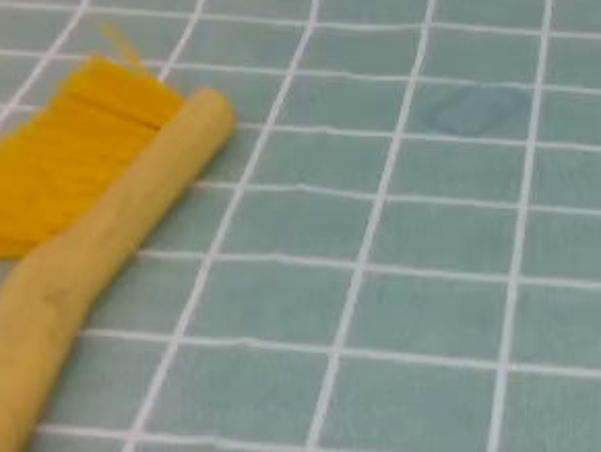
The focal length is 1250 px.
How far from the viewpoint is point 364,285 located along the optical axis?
0.37 metres

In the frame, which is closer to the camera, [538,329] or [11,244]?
[538,329]

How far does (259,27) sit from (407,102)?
0.08 meters

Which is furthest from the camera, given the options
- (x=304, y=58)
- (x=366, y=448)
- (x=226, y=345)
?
(x=304, y=58)

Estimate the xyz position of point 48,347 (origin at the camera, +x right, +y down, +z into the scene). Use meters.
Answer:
(-0.067, 0.033, 0.344)

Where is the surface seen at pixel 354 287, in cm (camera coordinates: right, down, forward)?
(1.6, 1.8, 37.4)

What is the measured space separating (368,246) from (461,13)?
0.490 ft

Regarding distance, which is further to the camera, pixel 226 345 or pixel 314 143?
pixel 314 143

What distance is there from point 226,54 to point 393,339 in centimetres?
17.1

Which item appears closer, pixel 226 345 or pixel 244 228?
pixel 226 345

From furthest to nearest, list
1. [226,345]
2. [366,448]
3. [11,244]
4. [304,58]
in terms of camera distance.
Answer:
[304,58] → [11,244] → [226,345] → [366,448]

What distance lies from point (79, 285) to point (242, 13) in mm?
182

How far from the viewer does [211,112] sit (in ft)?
1.41

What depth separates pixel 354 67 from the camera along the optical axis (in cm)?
47.3

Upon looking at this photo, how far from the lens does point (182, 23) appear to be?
0.51 meters

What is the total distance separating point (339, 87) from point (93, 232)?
0.12 metres

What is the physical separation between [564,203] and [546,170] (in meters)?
0.02

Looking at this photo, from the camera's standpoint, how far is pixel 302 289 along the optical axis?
374mm

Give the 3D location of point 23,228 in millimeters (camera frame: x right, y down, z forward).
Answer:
(-84, 1, 398)

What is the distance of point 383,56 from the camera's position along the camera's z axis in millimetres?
477

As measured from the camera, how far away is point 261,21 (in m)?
0.50

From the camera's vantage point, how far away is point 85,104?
0.44m

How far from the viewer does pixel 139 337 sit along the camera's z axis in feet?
1.19
